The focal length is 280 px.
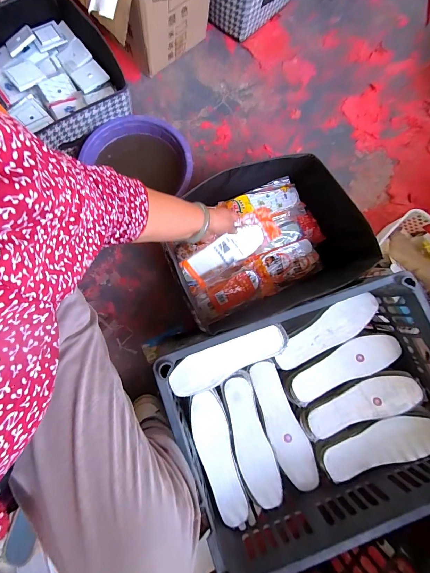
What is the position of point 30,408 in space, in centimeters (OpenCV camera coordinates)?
(-15.3, 9.6, 22.3)

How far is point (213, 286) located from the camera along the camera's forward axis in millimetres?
749

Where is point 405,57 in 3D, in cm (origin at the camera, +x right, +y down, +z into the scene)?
(63.9, -79.6, 95.0)

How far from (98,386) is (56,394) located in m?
0.045

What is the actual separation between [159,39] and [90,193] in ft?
2.524

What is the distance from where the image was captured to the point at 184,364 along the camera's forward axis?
53.1cm

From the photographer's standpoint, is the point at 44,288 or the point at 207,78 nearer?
the point at 44,288

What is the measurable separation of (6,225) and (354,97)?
110.9cm

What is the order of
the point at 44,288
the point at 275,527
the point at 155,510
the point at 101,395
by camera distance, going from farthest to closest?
the point at 275,527 > the point at 101,395 > the point at 155,510 > the point at 44,288

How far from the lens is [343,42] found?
92.4cm

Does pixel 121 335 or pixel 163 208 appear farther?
pixel 121 335

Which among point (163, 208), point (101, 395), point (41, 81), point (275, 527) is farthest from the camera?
point (41, 81)

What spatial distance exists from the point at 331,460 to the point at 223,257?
1.413ft

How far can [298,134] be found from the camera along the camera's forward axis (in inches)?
33.78

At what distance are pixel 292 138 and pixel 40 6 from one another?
32.91 inches

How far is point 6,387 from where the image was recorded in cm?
19.9

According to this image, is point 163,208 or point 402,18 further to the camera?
point 402,18

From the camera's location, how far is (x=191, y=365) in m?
0.534

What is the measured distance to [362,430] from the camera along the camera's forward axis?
643 mm

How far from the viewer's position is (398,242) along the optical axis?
0.825 m

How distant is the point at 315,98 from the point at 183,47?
45.8 cm

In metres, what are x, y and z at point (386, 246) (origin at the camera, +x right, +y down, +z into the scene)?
(0.430, -0.118, 0.788)

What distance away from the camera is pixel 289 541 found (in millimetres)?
539
